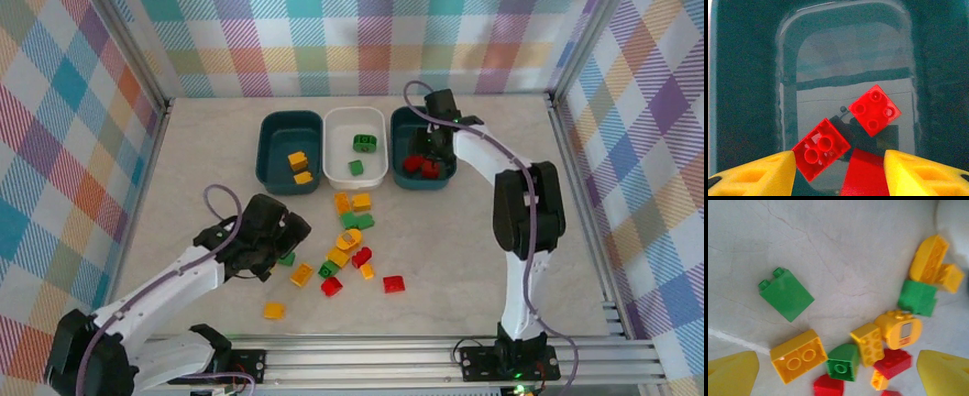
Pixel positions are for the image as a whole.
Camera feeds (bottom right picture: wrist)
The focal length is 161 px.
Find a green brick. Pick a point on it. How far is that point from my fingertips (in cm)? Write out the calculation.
Where the fingertips would meet: at (837, 359), depth ≈ 9.3 cm
Green brick: at (785, 293), depth ≈ 13.9 cm
Forward = object depth − fingertip depth = 13.9 − 9.3 = 4.6 cm
Right of the fingertips ≈ -4.5 cm
Down from the fingertips ≈ -3.9 cm
Straight-line distance = √(forward² + right² + down²) = √(4.6² + (-4.5)² + (-3.9)²) = 7.5 cm
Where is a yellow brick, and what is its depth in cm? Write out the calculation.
Location: (798, 354)
Edges: (789, 340), (807, 371)
Apparent size = √((807 − 789)² + (371 − 340)²) = 36 px
Physical size ≈ 3.6 cm
Distance from the camera = focal length × physical size ÷ apparent size = 161 × 3.6 ÷ 36 = 16.1 cm
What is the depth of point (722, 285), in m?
0.129
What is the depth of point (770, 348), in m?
0.160
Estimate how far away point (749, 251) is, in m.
0.132
